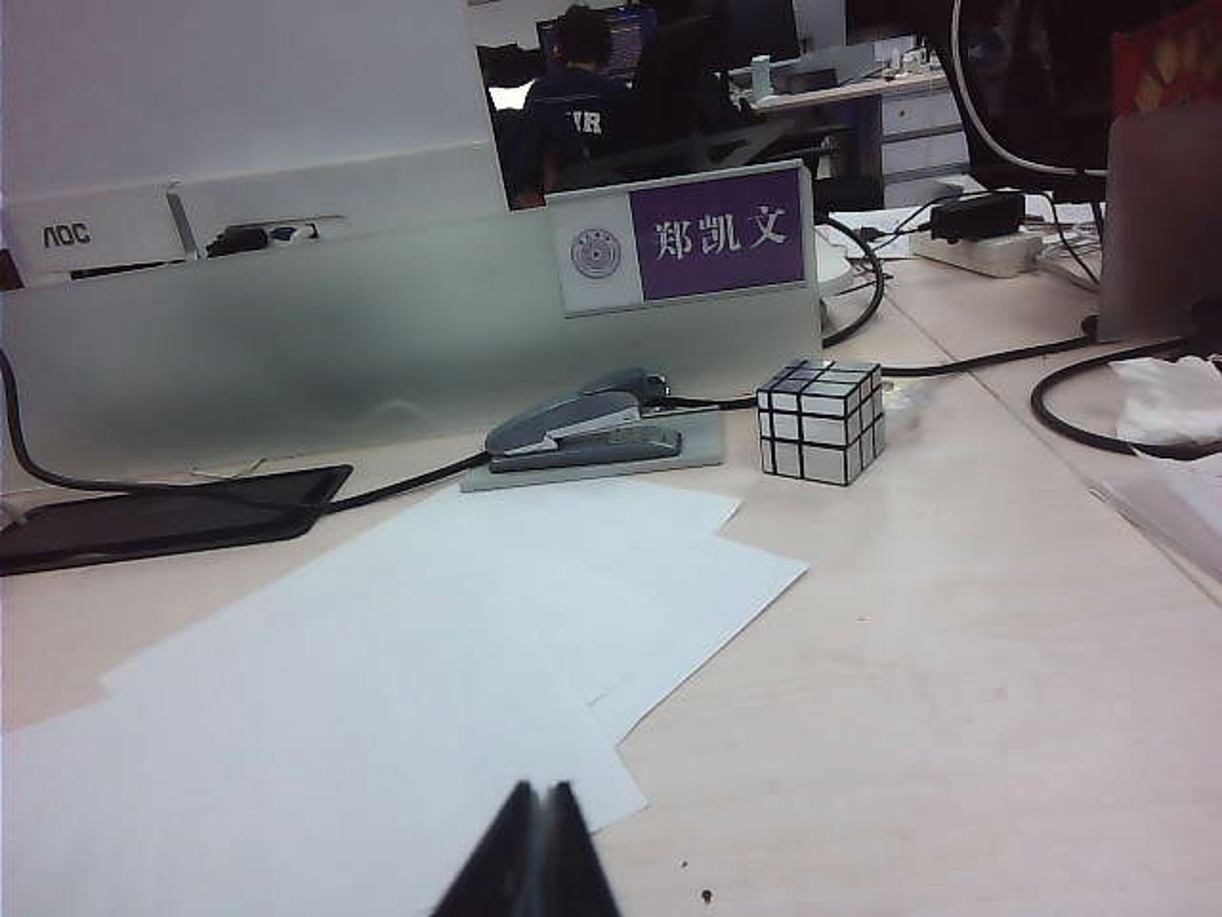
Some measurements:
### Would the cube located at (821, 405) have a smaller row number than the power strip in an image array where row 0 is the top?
No

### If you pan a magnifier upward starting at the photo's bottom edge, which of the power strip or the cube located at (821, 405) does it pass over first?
The cube

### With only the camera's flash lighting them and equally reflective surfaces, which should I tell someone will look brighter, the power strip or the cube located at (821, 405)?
The cube

